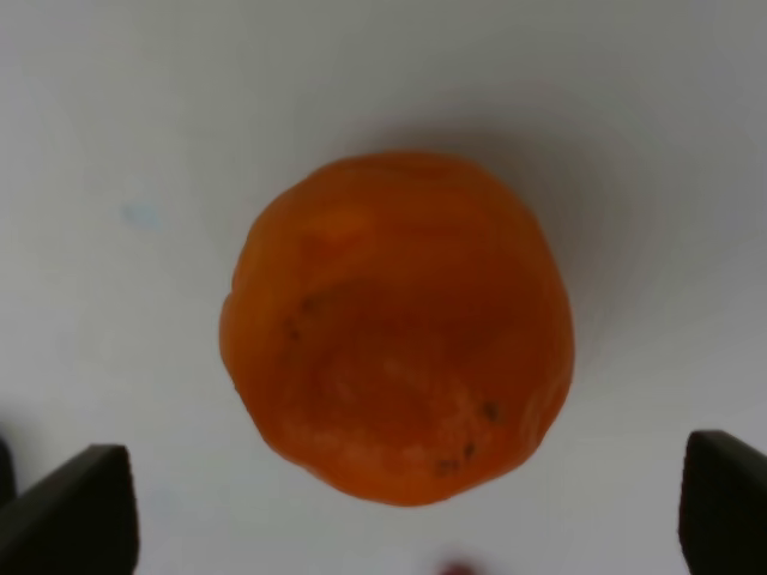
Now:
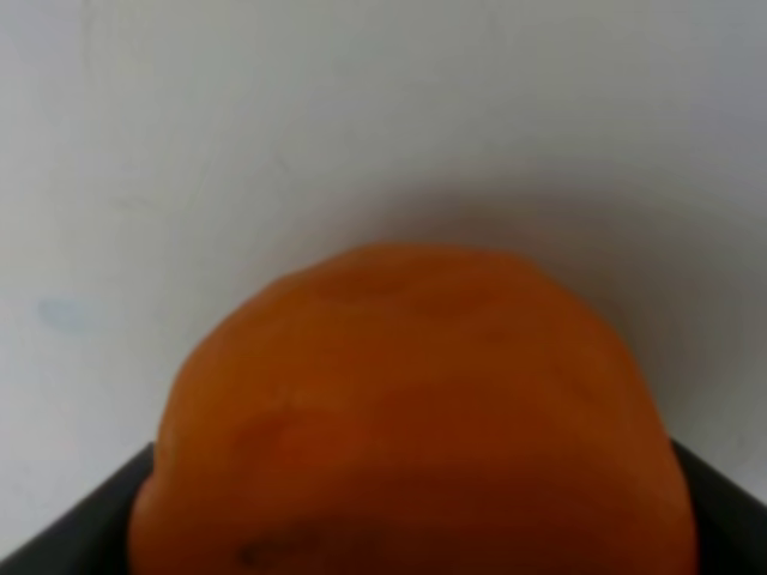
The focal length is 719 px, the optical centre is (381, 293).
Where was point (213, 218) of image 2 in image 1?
[240, 140]
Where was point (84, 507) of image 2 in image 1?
on the gripper
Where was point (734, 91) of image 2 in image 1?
[582, 57]
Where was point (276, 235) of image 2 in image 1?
[283, 153]
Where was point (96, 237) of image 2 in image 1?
[157, 153]
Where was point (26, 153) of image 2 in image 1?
[112, 93]
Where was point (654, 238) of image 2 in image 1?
[536, 156]
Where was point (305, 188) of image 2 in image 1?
[303, 119]
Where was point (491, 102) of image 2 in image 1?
[428, 61]
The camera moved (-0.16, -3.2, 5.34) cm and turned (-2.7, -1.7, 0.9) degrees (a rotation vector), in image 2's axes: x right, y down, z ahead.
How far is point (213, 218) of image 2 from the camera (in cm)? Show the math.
Match in image 1: (240, 140)
Lens distortion: small
Without the rotation = (240, 140) rotated by (2.7, 1.7, -0.9) degrees = (258, 107)
Parallax in y = 107 - 218 = -111 px
Pixels from centre = 107 - 293 = -186 px
Depth = (focal length · move down - pixels from centre · move ahead) / parallax = (719 · (-3.2) - (-186) · 5.34) / (-111) = (-2300.8 - (-993.24)) / (-111) = -1307.56 / (-111) = 11.8 cm
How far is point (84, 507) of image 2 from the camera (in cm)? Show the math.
Match in image 1: it moves with the camera, so can't triangulate
Depth by eye ≈ 10.2 cm
